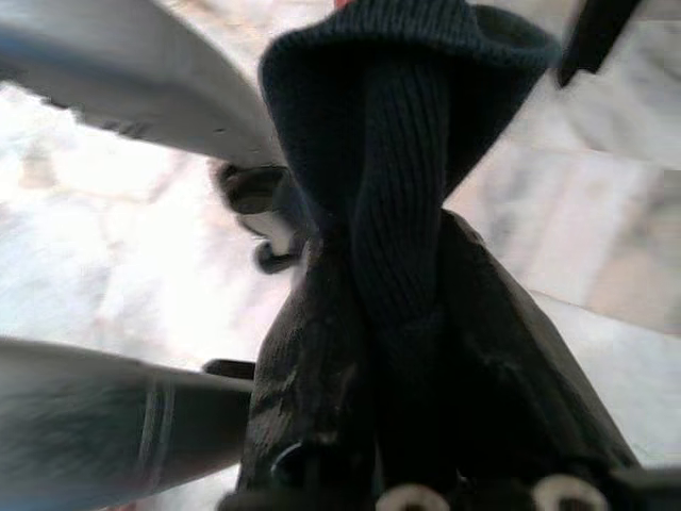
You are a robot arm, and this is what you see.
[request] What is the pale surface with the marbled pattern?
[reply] a tiled floor
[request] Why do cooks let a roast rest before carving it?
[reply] so it keeps its juices
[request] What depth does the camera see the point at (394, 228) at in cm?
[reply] 6.0 centimeters
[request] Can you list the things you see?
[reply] dark knit fabric, gripper parts, marbled floor
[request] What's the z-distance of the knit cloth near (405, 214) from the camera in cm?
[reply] 6.0 centimeters
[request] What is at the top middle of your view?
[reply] It's a dark ribbed knit fabric, folded over at the top.
